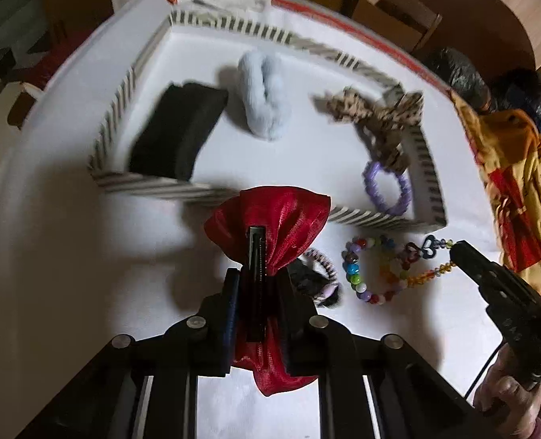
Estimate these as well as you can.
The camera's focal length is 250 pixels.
Given the spot at pixel (319, 199) and the spot at pixel (417, 198), the farther one from the lens is the spot at pixel (417, 198).
In the real scene, the spot at pixel (54, 251) and the spot at pixel (389, 157) are separated by thirty-two centimetres, point to point.
The camera is separated from the spot at pixel (406, 162) by twenty-five centimetres.
